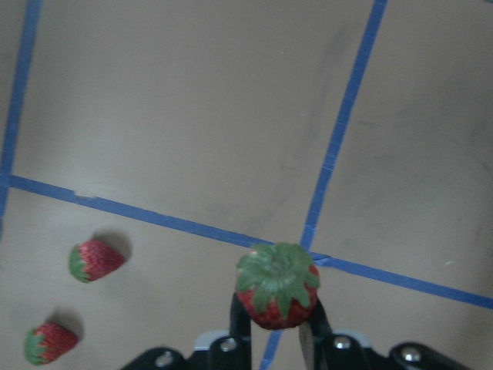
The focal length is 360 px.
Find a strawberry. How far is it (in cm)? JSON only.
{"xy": [278, 280], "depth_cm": 12.5}
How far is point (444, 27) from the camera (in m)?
0.27
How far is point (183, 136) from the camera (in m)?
0.28
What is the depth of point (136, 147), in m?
0.28
